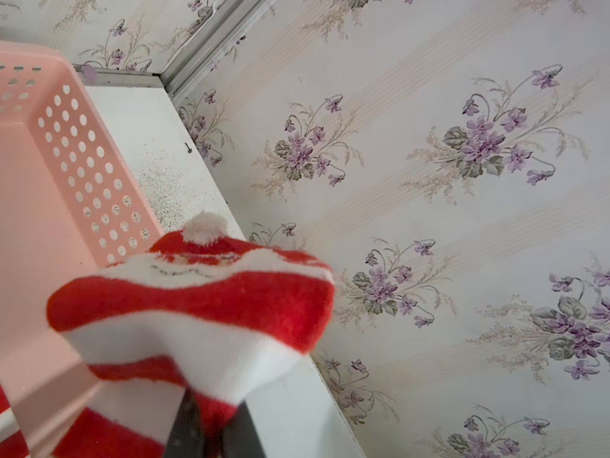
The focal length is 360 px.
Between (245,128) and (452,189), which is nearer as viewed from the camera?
(452,189)

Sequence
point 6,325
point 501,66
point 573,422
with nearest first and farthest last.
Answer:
point 6,325 < point 501,66 < point 573,422

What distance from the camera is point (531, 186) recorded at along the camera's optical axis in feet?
1.557

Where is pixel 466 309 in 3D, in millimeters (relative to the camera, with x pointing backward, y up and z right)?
(-533, -92, 192)

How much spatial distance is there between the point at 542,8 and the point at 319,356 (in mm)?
496

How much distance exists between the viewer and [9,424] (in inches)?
7.82

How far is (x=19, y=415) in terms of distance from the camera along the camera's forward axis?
0.686ft

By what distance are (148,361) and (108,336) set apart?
0.013 meters

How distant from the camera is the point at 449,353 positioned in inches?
21.86

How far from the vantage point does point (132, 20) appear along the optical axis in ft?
1.306

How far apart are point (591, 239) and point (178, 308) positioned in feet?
1.652

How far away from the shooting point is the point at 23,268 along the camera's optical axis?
0.784 ft

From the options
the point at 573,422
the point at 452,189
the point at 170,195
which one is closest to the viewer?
the point at 170,195

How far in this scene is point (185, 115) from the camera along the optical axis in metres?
0.579

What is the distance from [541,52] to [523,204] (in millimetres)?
152

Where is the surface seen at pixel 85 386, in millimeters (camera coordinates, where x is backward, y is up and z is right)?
(-250, -111, -164)

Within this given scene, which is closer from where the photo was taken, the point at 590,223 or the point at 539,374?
the point at 590,223

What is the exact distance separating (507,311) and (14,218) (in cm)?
54.6

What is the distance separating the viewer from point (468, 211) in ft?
1.640

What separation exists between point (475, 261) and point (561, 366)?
13.7 cm

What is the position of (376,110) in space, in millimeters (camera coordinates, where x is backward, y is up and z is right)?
(-495, 144, 86)

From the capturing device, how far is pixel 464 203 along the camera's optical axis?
1.636 ft

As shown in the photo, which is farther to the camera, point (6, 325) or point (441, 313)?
point (441, 313)
